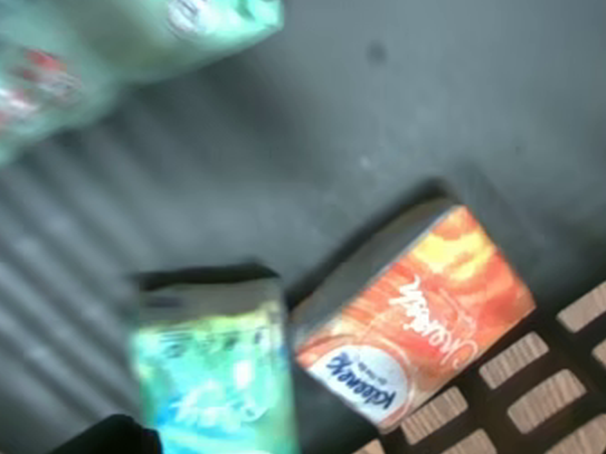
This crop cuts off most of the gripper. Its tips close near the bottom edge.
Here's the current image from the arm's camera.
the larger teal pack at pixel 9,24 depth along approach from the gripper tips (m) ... 0.082
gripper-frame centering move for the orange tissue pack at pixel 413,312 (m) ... right: 0.015, then down: 0.037
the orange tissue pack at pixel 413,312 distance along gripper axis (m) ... 0.099
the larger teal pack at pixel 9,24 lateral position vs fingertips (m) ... left: 0.089
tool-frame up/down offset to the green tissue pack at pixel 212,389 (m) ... down: 0.056
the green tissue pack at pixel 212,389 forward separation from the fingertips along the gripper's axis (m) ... 0.080
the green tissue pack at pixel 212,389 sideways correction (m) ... left: 0.052
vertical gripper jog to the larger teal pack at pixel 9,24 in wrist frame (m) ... up: 0.057
